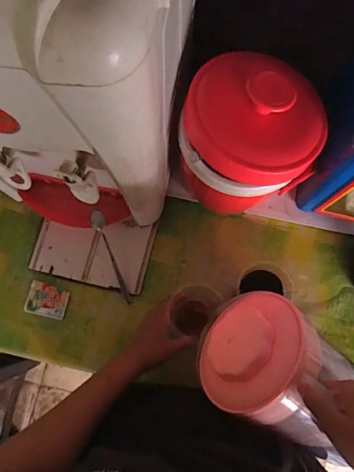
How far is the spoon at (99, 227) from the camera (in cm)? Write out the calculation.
Edge pixels: (95, 210), (126, 301)
Physical size across the view ≈ 17.4 cm
Size in the image = sqrt((126 - 95)^2 + (301 - 210)^2) = 96 px
Focal length ≈ 360 px
Depth = focal length * physical size / size in the image = 360 * 17.4 / 96 = 65.2 cm
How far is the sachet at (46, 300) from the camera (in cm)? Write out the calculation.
Edge pixels: (27, 295), (67, 306)
Physical size across the view ≈ 7.4 cm
Size in the image = sqrt((67 - 27)^2 + (306 - 295)^2) = 41 px
Depth = focal length * physical size / size in the image = 360 * 7.4 / 41 = 65.0 cm
